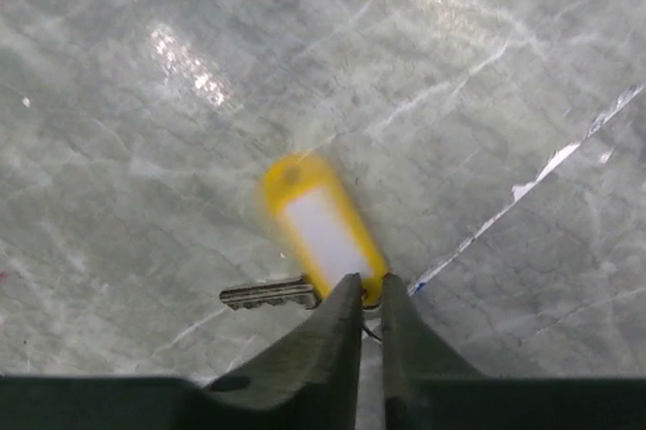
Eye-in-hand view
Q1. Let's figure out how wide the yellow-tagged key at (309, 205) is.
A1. I'd estimate 2.2 centimetres.

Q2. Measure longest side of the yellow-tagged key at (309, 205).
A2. Around 5.0 centimetres long.

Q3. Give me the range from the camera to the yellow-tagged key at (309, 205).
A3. I'd estimate 14.9 centimetres.

